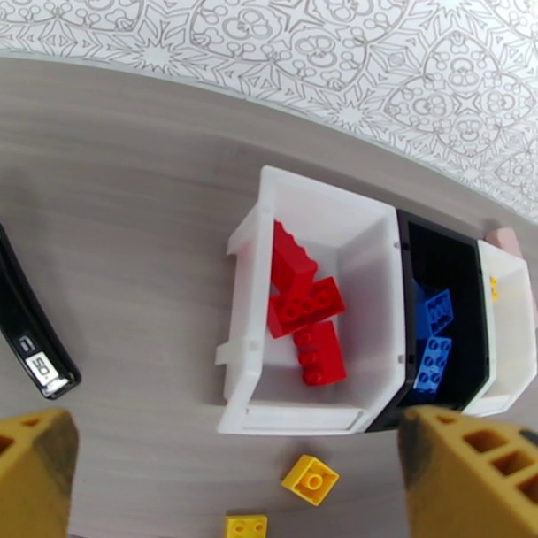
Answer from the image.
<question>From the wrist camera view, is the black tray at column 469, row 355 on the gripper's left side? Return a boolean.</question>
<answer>False</answer>
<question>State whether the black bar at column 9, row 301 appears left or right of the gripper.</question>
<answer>Left.</answer>
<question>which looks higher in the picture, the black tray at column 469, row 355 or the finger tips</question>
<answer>The black tray at column 469, row 355.</answer>
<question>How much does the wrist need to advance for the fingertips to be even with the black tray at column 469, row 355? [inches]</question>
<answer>5.9 inches.</answer>
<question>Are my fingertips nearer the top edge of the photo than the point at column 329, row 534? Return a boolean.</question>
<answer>True.</answer>
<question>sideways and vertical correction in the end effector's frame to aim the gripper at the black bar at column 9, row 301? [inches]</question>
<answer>5.5 inches to the left / 1.2 inches down.</answer>
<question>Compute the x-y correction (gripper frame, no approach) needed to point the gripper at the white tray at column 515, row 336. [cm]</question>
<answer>34.1 centimeters to the right / 15.2 centimeters down.</answer>
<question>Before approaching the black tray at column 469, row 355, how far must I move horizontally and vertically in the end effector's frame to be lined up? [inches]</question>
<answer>8.9 inches to the right / 5.1 inches down.</answer>
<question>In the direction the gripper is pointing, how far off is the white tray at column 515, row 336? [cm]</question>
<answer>19.0 centimeters.</answer>
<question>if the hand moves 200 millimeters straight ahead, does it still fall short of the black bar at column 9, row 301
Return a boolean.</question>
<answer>False</answer>
